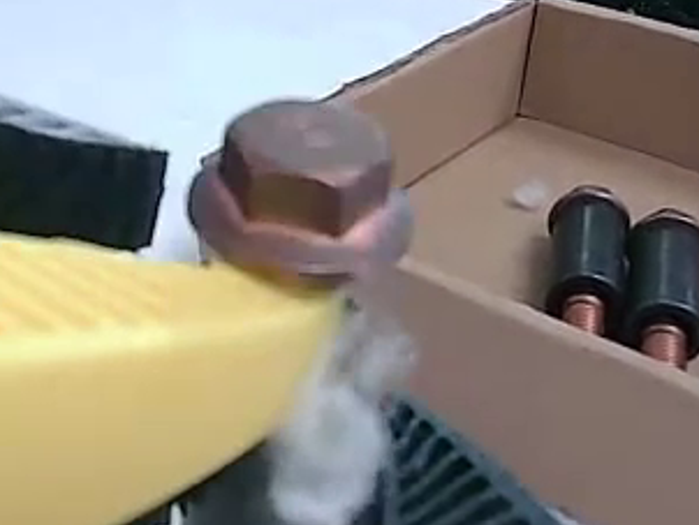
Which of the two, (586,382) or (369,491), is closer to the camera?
(369,491)

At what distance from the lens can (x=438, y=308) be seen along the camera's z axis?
0.215 meters

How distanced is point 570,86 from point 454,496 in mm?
268

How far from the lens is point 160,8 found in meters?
0.489

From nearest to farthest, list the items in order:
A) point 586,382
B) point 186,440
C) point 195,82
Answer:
point 186,440
point 586,382
point 195,82

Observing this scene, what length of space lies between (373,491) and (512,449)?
0.374 feet

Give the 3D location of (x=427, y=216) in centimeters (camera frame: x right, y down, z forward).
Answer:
(2.4, -1.4, 31.8)

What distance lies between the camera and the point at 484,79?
1.126 ft

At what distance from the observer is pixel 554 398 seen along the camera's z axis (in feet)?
0.677

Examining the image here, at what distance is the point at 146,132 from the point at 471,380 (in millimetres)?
199

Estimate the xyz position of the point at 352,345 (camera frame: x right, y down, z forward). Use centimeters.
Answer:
(0.0, 0.9, 11.2)

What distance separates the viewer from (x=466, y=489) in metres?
0.109

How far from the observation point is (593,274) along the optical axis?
25.8 centimetres

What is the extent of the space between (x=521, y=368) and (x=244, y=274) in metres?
0.116

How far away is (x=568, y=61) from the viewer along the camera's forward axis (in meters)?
0.351

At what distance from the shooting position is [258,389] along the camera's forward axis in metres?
0.097

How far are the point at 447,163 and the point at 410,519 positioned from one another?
0.247 m

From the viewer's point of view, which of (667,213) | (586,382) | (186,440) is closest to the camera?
(186,440)

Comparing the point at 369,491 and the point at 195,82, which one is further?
the point at 195,82

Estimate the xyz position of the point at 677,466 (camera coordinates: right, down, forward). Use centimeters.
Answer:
(5.9, 3.7, 19.5)

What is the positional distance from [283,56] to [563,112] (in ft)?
0.431

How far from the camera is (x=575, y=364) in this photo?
0.199 meters
